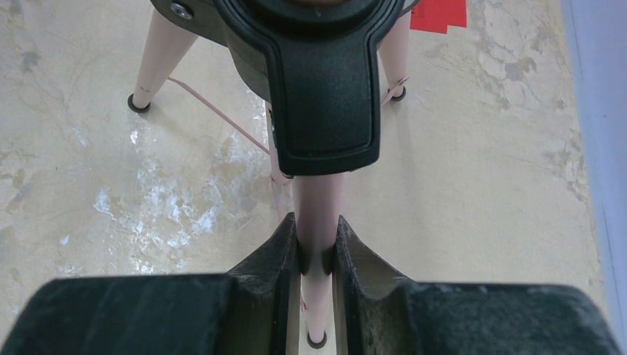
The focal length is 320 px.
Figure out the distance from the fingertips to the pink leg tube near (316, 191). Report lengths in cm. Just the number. 6.0
